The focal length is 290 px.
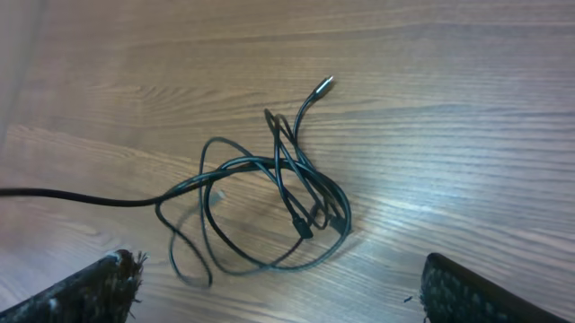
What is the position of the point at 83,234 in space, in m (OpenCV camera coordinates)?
(-0.387, 0.144, 0.553)

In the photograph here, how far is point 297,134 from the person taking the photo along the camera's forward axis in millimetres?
402

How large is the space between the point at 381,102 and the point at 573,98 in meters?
0.182

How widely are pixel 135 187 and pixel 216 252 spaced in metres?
0.210

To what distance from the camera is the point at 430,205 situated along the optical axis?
319 mm

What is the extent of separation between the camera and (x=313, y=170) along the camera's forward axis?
0.372 metres

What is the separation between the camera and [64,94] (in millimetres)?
670

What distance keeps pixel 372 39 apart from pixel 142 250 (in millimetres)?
480

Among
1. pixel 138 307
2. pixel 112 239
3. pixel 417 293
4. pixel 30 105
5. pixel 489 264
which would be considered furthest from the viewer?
pixel 30 105

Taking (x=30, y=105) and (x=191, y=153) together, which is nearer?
(x=191, y=153)

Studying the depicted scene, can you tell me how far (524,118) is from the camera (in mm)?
298

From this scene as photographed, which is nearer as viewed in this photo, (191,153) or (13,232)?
(191,153)

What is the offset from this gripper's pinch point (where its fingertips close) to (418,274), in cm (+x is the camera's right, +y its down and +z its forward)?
(14.4, 8.9, 21.7)

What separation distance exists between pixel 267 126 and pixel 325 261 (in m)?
0.201

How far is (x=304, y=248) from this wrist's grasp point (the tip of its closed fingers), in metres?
0.286

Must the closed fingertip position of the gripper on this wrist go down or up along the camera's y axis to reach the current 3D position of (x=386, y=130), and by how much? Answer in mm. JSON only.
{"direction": "up", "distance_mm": 70}

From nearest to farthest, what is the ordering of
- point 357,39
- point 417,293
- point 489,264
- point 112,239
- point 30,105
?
point 489,264, point 417,293, point 357,39, point 112,239, point 30,105

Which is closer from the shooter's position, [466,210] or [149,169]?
[466,210]

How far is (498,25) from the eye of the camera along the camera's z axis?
323 mm

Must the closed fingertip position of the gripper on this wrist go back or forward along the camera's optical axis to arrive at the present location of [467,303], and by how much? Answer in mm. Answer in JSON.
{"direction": "back", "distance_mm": 22}

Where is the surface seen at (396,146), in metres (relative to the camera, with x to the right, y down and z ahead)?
(0.132, -0.016, 0.345)

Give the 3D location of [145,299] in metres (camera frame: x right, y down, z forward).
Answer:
(-0.222, 0.223, 0.461)

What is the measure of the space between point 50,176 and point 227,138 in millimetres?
470

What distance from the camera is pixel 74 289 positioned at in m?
0.067

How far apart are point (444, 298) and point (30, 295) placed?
2.600ft

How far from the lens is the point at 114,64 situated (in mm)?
609

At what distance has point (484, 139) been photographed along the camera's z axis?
309 millimetres
